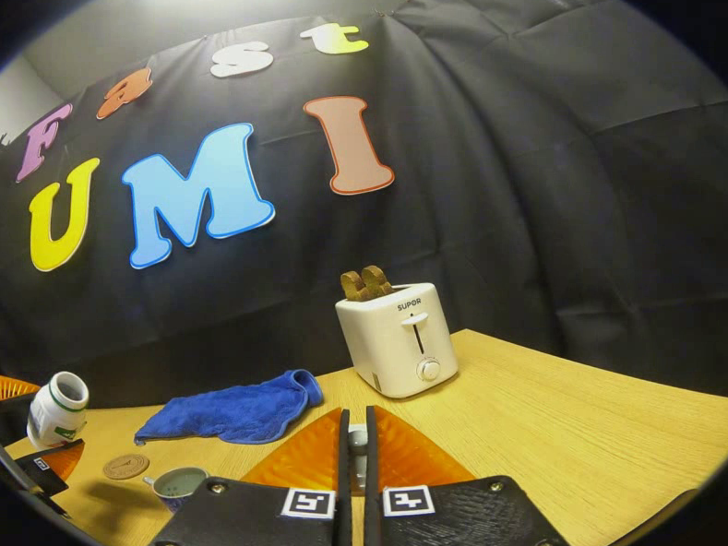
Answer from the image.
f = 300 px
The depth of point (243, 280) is 584 millimetres.
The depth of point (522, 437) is 197 millimetres.
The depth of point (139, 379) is 518 millimetres.
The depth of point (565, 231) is 441 millimetres.
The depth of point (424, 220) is 687 millimetres.
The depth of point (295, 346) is 598 millimetres.
